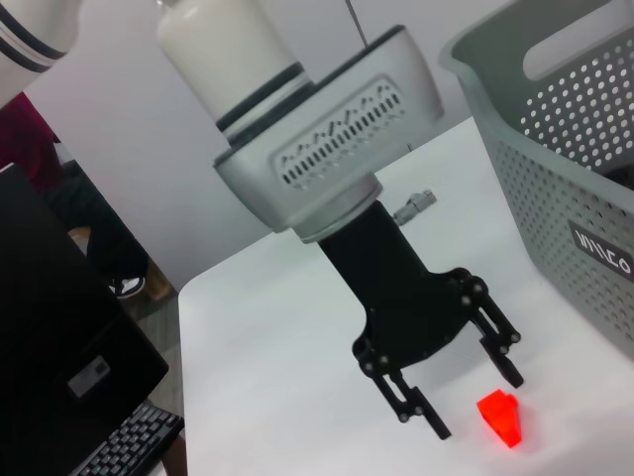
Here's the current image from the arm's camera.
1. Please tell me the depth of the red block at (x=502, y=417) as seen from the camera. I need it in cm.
37.3 cm
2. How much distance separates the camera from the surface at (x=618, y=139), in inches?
20.0 in
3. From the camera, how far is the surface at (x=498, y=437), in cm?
38.3 cm
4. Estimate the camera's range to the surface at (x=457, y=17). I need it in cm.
74.8 cm
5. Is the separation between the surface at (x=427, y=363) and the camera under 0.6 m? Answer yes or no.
yes
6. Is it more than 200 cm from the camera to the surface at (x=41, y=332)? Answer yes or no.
no
